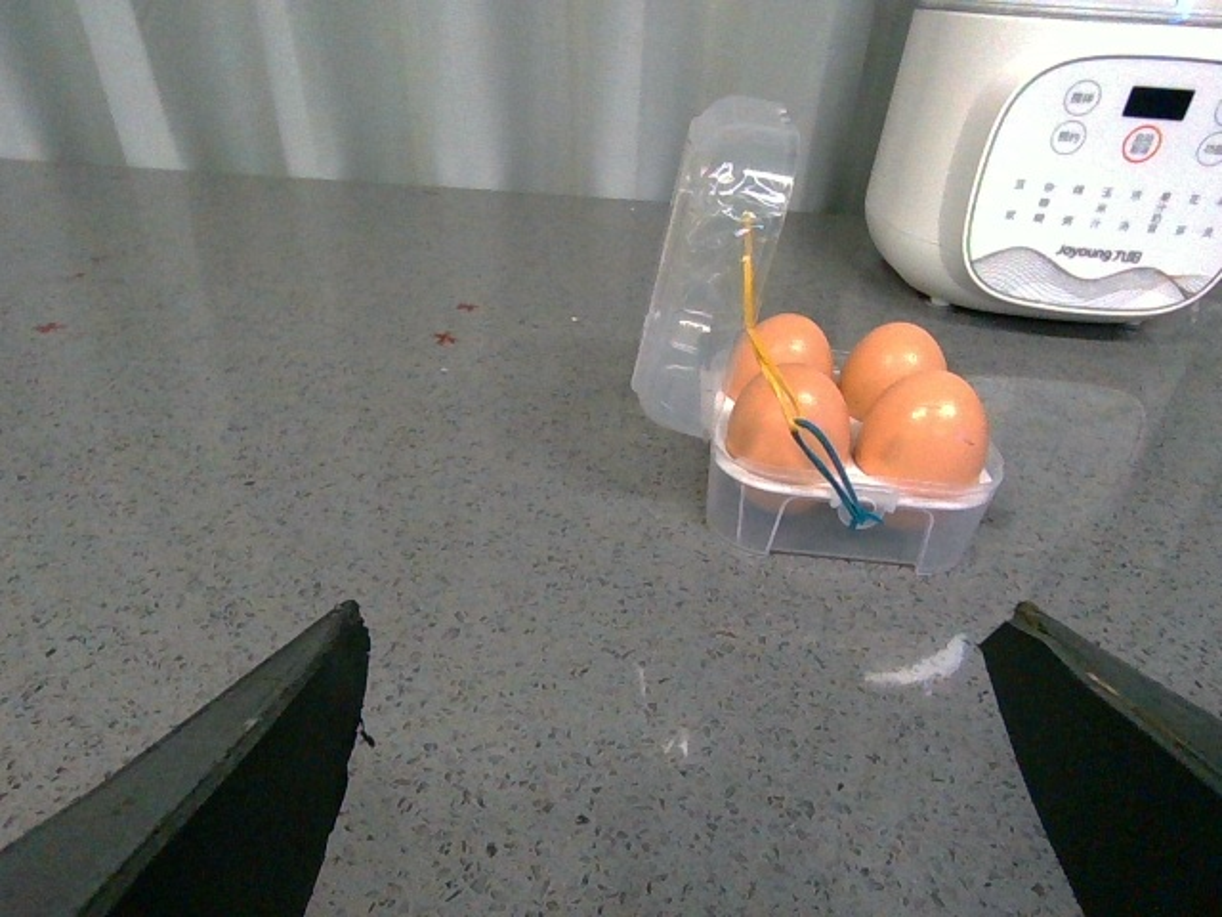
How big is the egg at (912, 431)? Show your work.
Real span ~ 4.1 cm
Edge pixels: (860, 431), (988, 431)
Apparent span = 988 - 860 = 128 px
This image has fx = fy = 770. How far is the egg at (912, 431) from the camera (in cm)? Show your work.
Distance = focal length * real span / apparent span = 770 * 4.1 / 128 = 24.7 cm
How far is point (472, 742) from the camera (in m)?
0.198
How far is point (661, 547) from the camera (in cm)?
27.1
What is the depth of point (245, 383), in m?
0.363
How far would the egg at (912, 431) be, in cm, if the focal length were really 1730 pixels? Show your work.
Distance = focal length * real span / apparent span = 1730 * 4.1 / 128 = 55.4 cm
